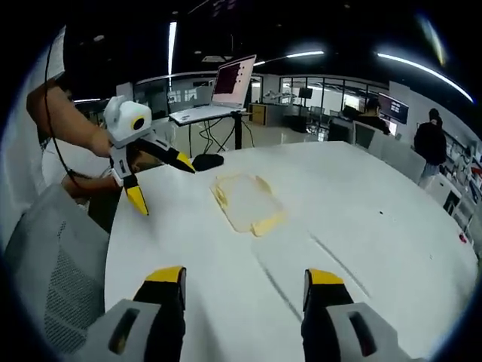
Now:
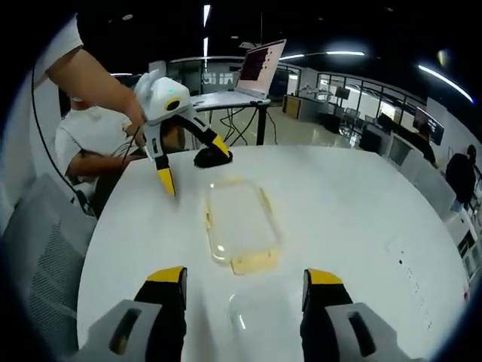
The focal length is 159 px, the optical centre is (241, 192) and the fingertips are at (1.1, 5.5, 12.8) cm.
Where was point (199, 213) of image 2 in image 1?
[211, 200]
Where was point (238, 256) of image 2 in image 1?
[256, 222]
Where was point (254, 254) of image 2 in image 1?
[266, 219]
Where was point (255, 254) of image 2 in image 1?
[267, 219]
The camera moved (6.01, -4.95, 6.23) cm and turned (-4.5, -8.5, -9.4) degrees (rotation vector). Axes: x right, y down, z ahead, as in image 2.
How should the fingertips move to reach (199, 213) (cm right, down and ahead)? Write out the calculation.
Match in image 1: (211, 200)
Lens distortion: small
Corrected for the turn = (211, 200) rotated by (4.5, 8.5, 9.4) degrees = (235, 184)
Shift in x = 235 - 199 = 36 px
Pixels from centre = 235 - 241 = -6 px
Depth = (focal length × move right - pixels from centre × move ahead) / shift = (159 × 6.01 - (-6) × 6.23) / 36 = (955.59 - (-37.38)) / 36 = 992.97 / 36 = 27.6 cm
Right of the camera ≈ -7.6 cm
Down from the camera ≈ 3.6 cm
From the fingertips = (right, down, depth) - fingertips = (-7.6, 3.6, 27.6) - (1.1, 5.5, 12.8) = (-8.7, -1.9, 14.8) cm
Between the fingers? no
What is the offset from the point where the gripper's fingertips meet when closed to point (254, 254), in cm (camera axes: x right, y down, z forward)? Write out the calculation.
Match in image 1: (266, 219)
Lens distortion: too large to triangulate
Depth by eye ≈ 21.0 cm
Right of the camera ≈ 1.7 cm
Down from the camera ≈ 8.6 cm
From the fingertips = (right, down, depth) - fingertips = (1.7, 8.6, 21.0) - (1.1, 5.5, 12.8) = (0.6, 3.1, 8.2) cm
Between the fingers? no
